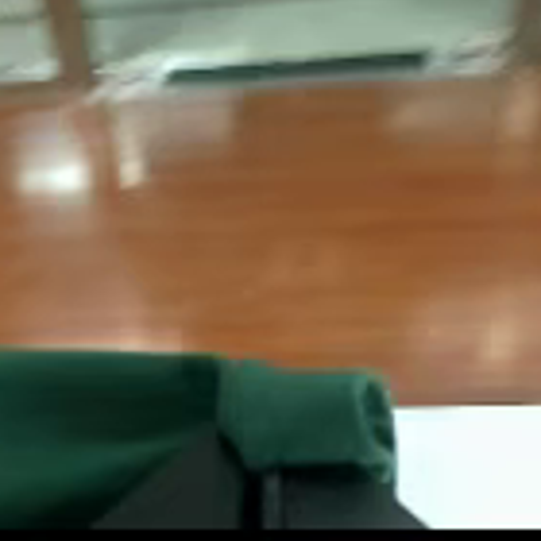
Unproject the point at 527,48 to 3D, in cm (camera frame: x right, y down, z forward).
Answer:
(34.2, -29.6, 118.3)

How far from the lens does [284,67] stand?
1212 millimetres

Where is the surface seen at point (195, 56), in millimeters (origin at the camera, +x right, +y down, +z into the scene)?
(-104, -295, 1210)

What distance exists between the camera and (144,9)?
1.17 meters

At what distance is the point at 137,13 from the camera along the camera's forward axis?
1170 millimetres

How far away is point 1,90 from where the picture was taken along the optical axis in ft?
4.04

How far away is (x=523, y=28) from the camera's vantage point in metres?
1.16

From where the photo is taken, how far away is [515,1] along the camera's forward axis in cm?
113.7

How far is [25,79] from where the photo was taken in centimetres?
122.9

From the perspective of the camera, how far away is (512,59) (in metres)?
1.19

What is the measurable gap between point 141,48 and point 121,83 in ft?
0.20

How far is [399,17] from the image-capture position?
1162mm

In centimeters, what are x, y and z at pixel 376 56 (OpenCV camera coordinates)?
(14.4, -29.1, 119.8)
